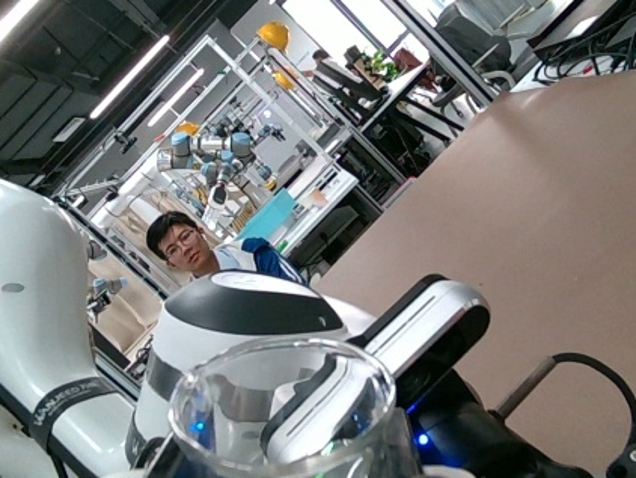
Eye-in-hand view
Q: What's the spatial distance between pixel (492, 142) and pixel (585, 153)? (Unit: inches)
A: Approximately 15.5 inches.
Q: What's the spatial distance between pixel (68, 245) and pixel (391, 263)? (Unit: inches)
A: Approximately 28.4 inches.
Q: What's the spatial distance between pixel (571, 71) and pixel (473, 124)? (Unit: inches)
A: Approximately 12.0 inches.
